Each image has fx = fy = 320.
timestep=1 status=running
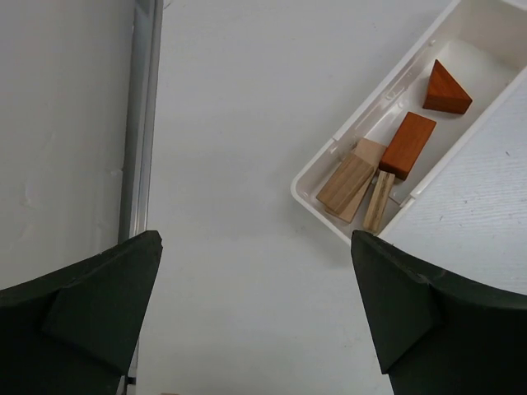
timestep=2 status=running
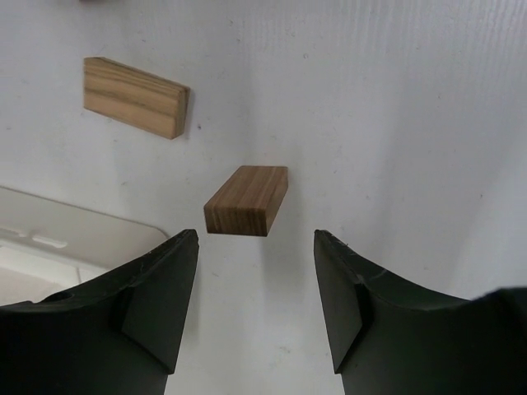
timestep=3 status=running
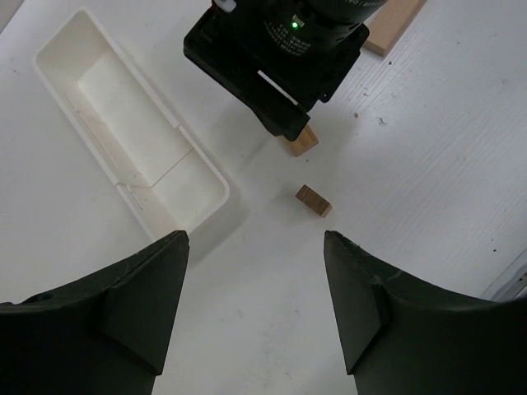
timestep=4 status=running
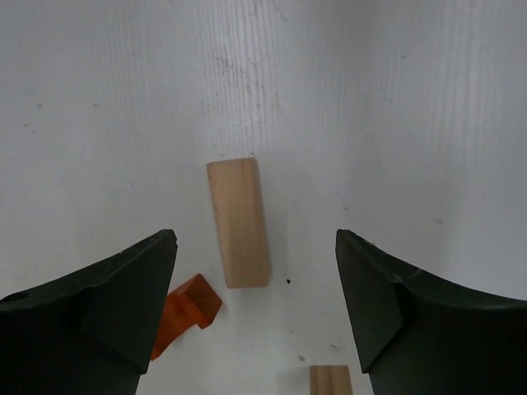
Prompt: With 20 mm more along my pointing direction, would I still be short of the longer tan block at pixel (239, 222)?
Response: yes

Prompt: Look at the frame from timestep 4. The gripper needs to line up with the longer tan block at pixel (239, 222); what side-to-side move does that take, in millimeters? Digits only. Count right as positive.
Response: -12

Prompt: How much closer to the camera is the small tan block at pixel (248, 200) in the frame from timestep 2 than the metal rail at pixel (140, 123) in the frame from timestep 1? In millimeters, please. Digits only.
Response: 318

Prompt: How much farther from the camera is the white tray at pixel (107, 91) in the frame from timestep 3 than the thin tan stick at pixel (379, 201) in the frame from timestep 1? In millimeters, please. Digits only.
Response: 98

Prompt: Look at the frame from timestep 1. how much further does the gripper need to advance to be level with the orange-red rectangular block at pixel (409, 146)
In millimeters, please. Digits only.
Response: 162

